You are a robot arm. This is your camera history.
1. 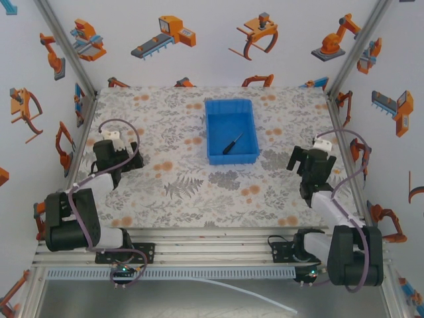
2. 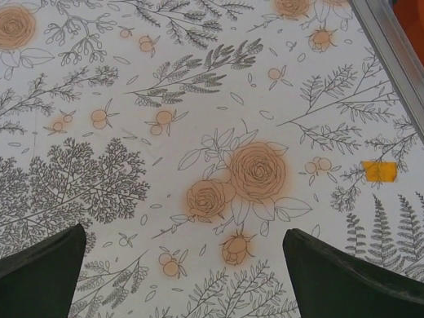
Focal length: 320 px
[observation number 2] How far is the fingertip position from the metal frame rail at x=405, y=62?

Approximately 22.9 centimeters

